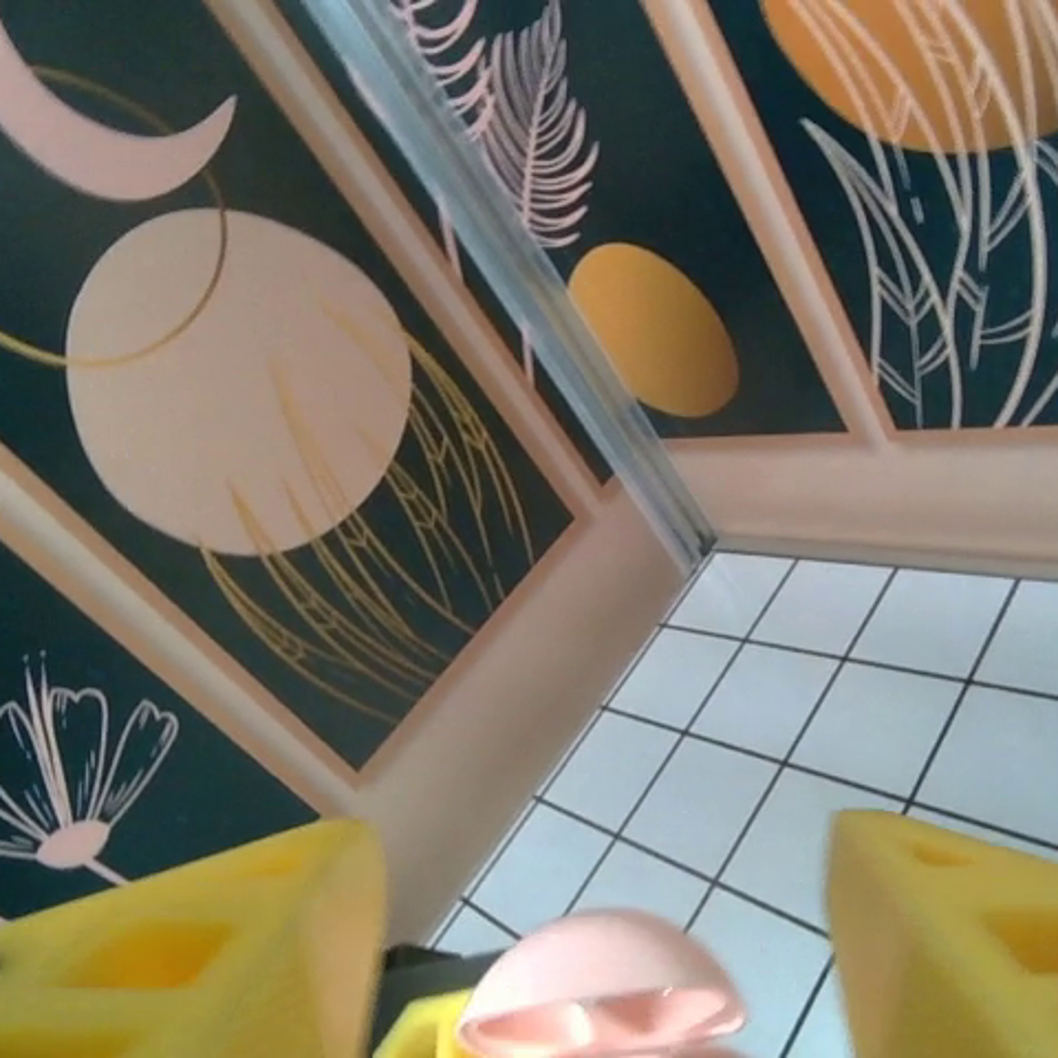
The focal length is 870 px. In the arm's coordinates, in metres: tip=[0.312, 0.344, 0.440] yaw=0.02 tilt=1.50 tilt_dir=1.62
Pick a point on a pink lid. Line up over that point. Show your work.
Pink lid: at (585, 1003)
Where the gripper would land: below the picture
Offset right in the picture: about -0.032 m
Offset up in the picture: about 0.018 m
Picture right, in the arm's axes = (cos(yaw), sin(yaw)) = (cos(0.02), sin(0.02)) = (1.000, 0.020)
Picture up, in the arm's axes = (-sin(yaw), cos(yaw)) = (-0.020, 1.000)
Move = offset right * picture right + offset up * picture up = -0.032 * (1.000, 0.020) + 0.018 * (-0.020, 1.000) = (-0.032, 0.017) m
New position = tip + move = (0.312, 0.344) + (-0.032, 0.017) = (0.280, 0.361) m
Distance to move = sqrt((-0.032)^2 + 0.017^2) = 0.036 m
Lined up already (within 0.02 m)? 0.036 >= 0.02, so no
